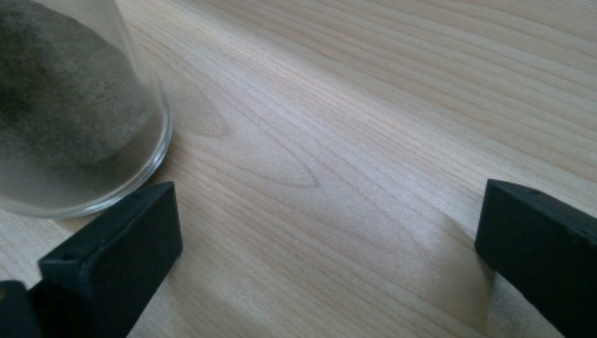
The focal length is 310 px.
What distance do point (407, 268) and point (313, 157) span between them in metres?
0.054

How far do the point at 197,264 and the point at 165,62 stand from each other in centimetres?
10.0

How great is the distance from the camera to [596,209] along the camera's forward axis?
0.114 m

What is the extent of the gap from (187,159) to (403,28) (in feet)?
0.417

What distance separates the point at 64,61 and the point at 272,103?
0.078 m

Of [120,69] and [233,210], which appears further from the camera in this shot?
[233,210]

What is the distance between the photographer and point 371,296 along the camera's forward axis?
0.101 m

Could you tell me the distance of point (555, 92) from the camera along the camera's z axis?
0.140 metres

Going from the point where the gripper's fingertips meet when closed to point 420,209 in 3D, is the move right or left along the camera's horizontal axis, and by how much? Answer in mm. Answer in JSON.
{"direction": "right", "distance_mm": 37}

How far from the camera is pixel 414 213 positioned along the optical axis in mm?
114

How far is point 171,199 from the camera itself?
8.2 cm

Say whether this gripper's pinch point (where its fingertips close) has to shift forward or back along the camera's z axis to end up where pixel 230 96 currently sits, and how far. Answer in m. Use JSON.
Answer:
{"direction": "forward", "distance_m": 0.026}

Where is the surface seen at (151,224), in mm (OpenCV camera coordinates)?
(-35, 13, 72)

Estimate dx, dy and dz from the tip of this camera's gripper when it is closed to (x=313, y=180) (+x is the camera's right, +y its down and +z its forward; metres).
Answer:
(-0.003, -0.002, 0.007)

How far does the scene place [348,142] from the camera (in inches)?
5.01

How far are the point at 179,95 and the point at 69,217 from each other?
66 millimetres

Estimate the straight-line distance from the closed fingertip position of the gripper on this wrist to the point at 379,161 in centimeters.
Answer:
2.8

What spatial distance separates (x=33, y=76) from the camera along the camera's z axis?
0.223 feet

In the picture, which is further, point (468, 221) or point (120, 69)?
point (468, 221)

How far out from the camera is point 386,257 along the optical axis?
106 millimetres

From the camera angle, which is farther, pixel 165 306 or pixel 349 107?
pixel 349 107

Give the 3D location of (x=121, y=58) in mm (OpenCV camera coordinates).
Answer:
(-51, -32, 87)

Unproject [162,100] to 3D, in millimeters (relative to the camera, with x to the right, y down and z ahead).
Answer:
(-53, -27, 121)

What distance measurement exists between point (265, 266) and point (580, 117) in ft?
0.490

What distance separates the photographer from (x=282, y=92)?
0.458 feet
